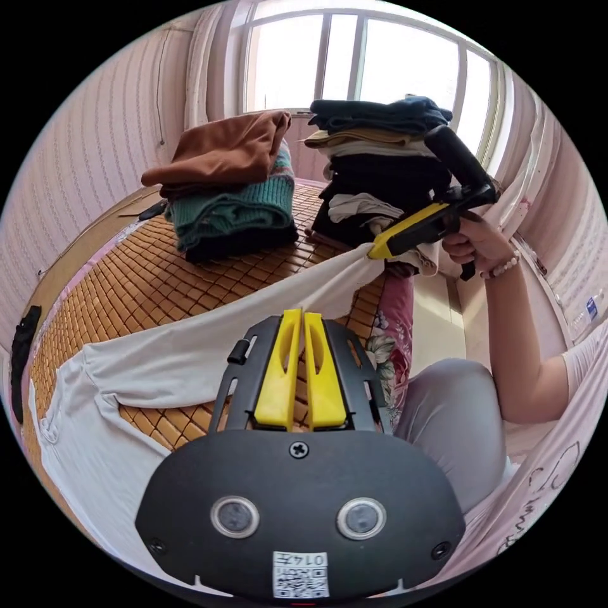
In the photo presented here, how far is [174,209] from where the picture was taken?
26.8 cm

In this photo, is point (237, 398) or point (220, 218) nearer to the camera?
point (237, 398)

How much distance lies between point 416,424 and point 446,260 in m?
1.599

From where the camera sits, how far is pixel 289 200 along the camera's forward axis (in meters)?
0.308

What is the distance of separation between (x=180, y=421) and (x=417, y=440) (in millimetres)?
351

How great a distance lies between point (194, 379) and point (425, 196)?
0.506m

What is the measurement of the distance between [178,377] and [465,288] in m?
1.768

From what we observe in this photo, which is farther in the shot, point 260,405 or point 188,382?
point 188,382

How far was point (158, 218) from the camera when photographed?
0.509 m

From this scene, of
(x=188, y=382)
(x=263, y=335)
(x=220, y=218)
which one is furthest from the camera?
(x=220, y=218)

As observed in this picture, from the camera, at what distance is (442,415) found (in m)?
0.187

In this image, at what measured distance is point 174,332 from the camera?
22.5cm

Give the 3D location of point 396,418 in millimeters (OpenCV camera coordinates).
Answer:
(141, 172, 232)

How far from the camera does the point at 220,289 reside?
0.310m

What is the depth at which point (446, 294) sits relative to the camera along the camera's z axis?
1.180m

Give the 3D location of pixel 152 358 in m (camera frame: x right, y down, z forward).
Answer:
(-0.245, 0.077, 0.212)

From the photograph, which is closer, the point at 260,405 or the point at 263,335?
the point at 260,405

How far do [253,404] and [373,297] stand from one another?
11.98 inches

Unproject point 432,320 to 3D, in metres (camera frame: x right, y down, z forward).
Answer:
(0.832, 0.071, 1.014)

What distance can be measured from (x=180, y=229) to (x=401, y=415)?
519 millimetres

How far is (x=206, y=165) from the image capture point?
0.227m

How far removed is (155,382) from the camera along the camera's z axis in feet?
0.641

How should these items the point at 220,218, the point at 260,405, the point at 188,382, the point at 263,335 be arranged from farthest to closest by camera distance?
the point at 220,218 → the point at 188,382 → the point at 263,335 → the point at 260,405
